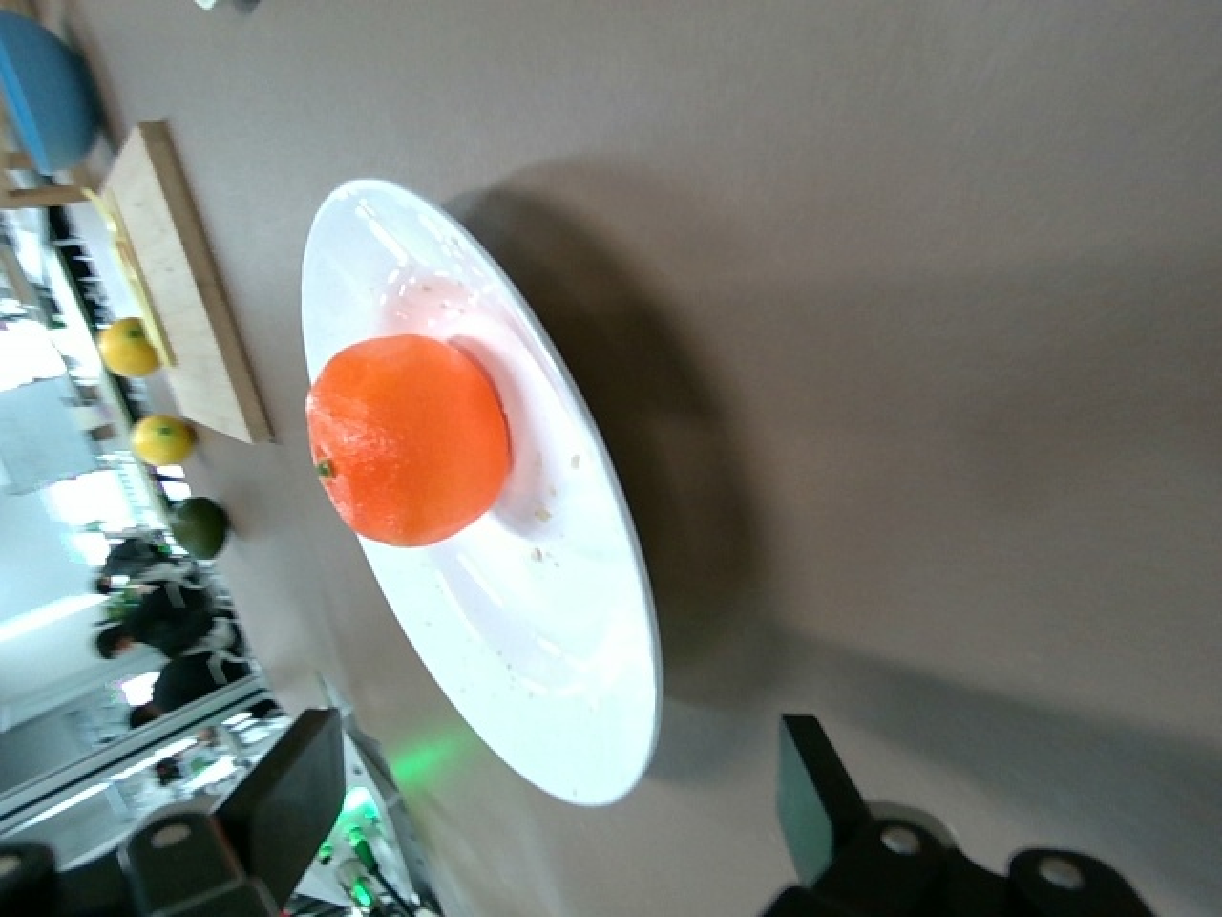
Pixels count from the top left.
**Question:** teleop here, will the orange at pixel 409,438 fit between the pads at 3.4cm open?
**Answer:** nope

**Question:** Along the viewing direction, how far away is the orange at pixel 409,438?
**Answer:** 22.5cm

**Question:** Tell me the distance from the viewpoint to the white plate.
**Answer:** 28.9cm

